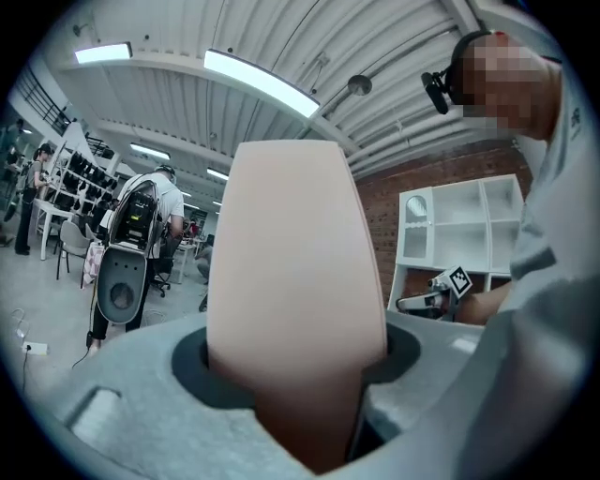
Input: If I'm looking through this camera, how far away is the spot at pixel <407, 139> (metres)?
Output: 1.129 metres.
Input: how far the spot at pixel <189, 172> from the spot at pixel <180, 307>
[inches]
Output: 165.5 inches.
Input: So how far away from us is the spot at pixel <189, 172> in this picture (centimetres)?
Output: 366.2 centimetres.
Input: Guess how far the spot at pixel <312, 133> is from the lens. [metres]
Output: 1.850 metres.
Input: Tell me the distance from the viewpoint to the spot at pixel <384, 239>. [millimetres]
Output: 1501 millimetres.
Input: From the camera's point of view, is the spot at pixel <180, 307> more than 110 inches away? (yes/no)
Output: No.
